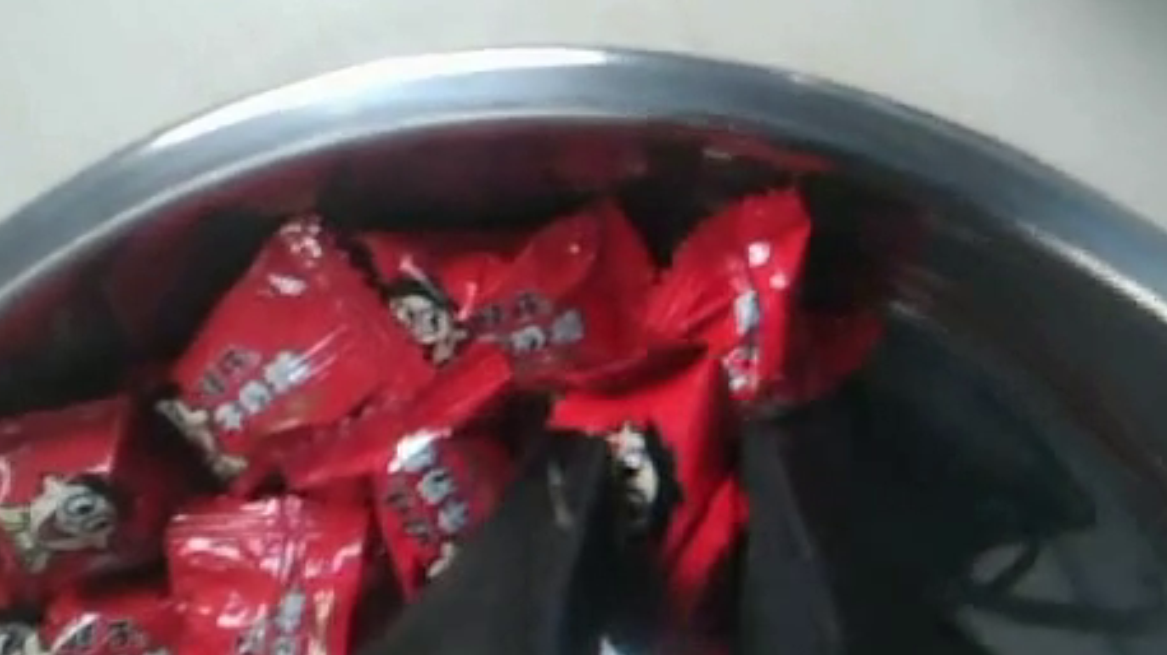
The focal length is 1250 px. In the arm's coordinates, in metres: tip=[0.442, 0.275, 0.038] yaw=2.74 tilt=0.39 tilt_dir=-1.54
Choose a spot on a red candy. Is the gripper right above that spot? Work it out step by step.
Red candy: at (266, 574)
Spot straight below the gripper: (678, 517)
Error right in the picture ≈ -0.059 m
Error up in the picture ≈ -0.020 m
Picture right, in the arm's axes = (cos(yaw), sin(yaw)) = (cos(2.74), sin(2.74)) = (-0.920, 0.391)
Picture up, in the arm's axes = (-sin(yaw), cos(yaw)) = (-0.391, -0.920)
Move = error right * picture right + error up * picture up = -0.059 * (-0.920, 0.391) + (-0.020) * (-0.391, -0.920) = (0.062, -0.005) m
Goal = tip + move = (0.442, 0.275) + (0.062, -0.005) = (0.504, 0.270) m
Distance to move = sqrt(0.062^2 + (-0.005)^2) = 0.062 m
Lined up (within 0.02 m)? 0.062 >= 0.02, so no
